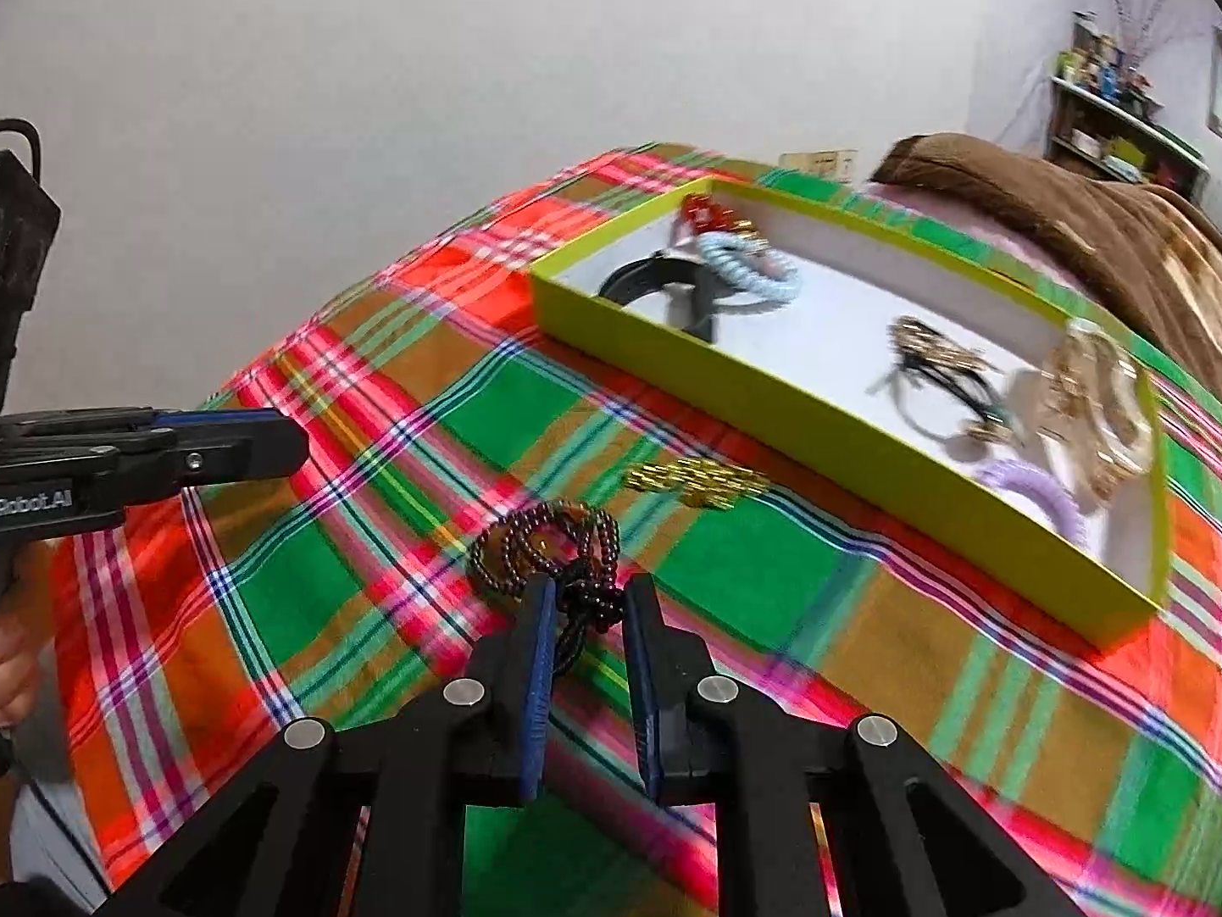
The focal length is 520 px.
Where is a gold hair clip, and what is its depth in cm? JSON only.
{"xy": [694, 482], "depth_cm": 17.0}
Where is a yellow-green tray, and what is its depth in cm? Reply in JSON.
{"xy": [825, 408], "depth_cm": 14.3}
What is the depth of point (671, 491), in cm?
17.0
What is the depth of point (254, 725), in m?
0.125
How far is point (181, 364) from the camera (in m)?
0.743
